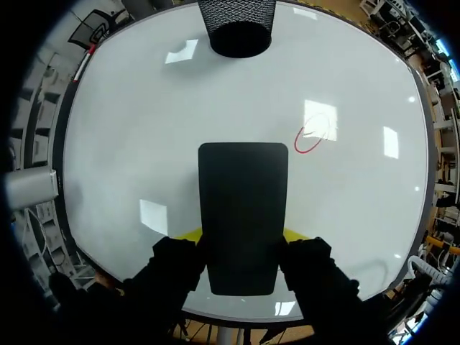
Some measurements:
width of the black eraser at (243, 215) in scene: 4.9 centimeters
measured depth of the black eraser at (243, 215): 8.4 centimeters
